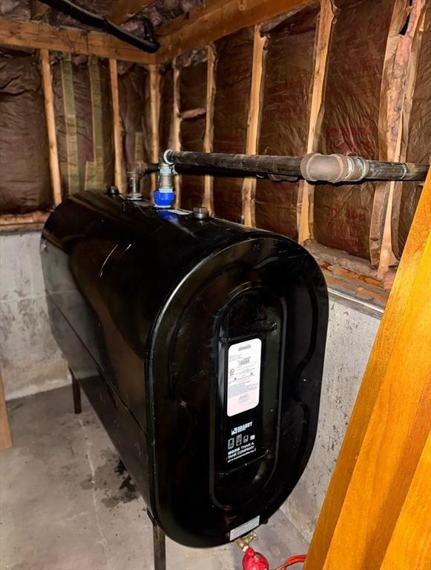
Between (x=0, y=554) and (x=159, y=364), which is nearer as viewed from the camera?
(x=159, y=364)

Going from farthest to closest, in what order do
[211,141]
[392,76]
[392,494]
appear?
[211,141] → [392,76] → [392,494]

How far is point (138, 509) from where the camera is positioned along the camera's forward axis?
2143 millimetres

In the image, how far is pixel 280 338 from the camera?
1479mm

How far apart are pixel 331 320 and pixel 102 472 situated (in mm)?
1654

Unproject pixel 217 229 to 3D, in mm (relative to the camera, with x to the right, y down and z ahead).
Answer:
(8, -187, 1344)

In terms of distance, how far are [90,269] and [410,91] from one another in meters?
1.36

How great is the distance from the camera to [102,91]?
283 centimetres

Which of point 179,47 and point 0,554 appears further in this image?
point 179,47

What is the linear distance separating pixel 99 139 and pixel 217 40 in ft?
3.70

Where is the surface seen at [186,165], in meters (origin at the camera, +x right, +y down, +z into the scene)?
(-0.14, -0.57, 1.90)

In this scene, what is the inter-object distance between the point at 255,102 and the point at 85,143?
142 cm

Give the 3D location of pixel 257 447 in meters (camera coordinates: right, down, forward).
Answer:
(0.16, 0.64, 1.57)

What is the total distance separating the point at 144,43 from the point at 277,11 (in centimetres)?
119

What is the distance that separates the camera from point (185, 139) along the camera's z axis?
268 cm

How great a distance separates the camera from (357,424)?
3.75 feet

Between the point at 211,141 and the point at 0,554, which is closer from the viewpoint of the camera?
the point at 0,554

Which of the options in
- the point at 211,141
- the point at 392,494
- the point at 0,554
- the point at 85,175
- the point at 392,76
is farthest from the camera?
the point at 85,175

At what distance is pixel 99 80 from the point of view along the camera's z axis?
2.79 meters

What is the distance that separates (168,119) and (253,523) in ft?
8.33

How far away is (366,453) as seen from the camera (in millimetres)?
1064

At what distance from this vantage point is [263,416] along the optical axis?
1544 mm

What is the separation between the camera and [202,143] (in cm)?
251
